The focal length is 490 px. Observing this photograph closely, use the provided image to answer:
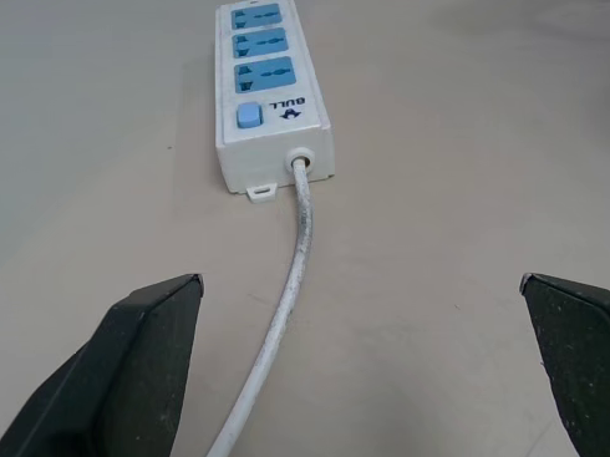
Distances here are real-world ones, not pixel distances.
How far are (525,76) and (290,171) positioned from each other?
0.534 ft

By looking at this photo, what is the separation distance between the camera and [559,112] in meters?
0.27

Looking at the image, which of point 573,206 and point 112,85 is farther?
point 112,85

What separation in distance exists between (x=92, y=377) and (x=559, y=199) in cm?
22.0

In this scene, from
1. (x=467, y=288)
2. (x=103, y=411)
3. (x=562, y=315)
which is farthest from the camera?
(x=467, y=288)

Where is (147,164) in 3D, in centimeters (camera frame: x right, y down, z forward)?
(-8.8, -3.6, 28.0)

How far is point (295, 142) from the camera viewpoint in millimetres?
236

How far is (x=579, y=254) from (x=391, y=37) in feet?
0.69

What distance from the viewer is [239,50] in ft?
0.95

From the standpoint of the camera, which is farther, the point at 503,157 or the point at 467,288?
the point at 503,157

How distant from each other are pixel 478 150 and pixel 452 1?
0.17 m

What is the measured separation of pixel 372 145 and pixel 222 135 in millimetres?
83

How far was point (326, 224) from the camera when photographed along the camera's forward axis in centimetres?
23.2

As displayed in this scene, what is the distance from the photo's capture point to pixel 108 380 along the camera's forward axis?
0.207ft

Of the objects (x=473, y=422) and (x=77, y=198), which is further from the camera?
(x=77, y=198)

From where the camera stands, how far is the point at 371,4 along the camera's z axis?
386 millimetres

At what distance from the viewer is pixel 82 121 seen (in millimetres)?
320

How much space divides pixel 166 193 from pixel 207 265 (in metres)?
0.06

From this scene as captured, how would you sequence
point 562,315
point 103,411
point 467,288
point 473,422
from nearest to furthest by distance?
1. point 103,411
2. point 562,315
3. point 473,422
4. point 467,288

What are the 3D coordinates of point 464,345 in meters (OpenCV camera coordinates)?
(0.060, 0.044, 0.180)

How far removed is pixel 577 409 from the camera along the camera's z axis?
0.266 ft

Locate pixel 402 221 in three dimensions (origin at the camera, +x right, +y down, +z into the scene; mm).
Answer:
(46, -3, 228)

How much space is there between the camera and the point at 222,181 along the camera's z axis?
26.3cm
